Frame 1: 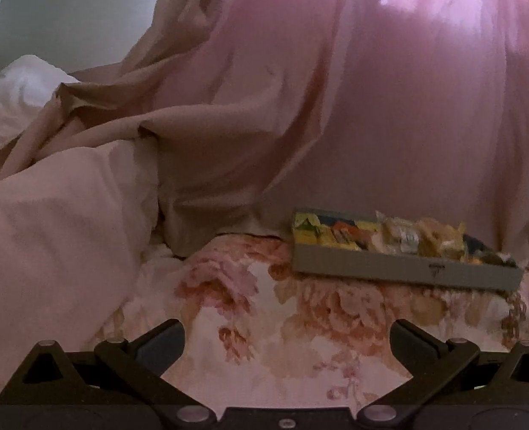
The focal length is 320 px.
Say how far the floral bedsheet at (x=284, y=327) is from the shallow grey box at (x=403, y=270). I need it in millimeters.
162 mm
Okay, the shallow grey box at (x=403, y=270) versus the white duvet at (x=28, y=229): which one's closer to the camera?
the white duvet
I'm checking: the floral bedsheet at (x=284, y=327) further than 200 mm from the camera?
yep
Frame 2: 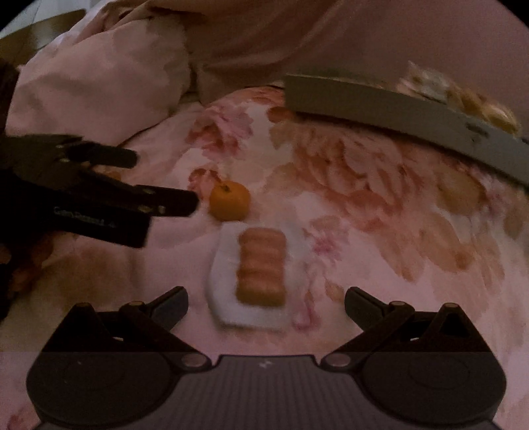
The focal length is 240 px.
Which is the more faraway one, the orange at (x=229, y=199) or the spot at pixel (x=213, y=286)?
the orange at (x=229, y=199)
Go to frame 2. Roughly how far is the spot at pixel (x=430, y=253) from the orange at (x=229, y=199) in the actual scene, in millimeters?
177 mm
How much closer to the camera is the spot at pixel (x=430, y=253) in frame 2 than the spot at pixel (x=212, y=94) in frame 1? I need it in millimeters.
374 mm
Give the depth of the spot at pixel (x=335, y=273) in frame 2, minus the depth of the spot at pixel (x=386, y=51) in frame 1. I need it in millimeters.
-429 mm
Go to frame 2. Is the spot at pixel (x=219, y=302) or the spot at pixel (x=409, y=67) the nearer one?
the spot at pixel (x=219, y=302)
